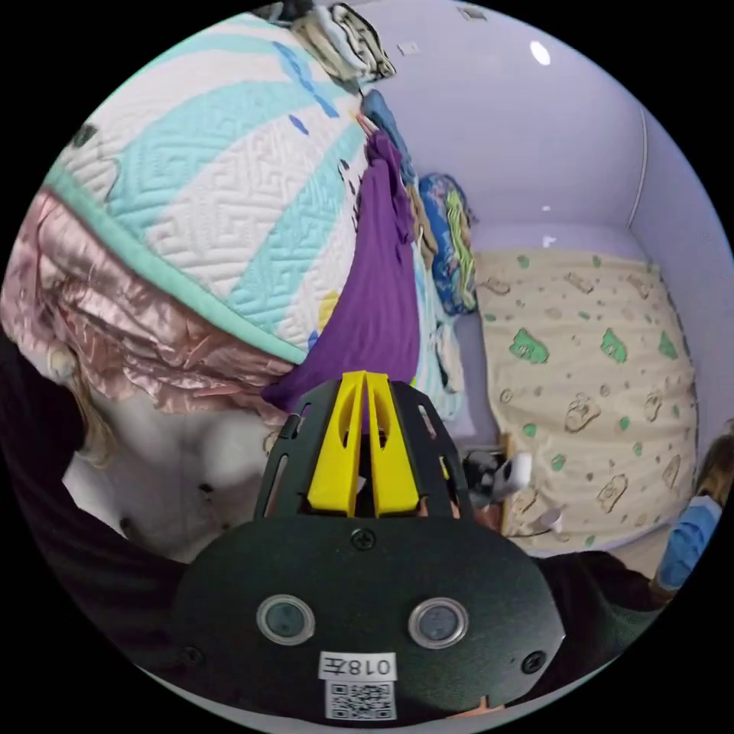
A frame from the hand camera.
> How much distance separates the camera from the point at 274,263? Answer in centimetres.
17.7 centimetres
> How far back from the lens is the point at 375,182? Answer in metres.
0.334 metres
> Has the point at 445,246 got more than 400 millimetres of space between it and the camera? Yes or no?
yes
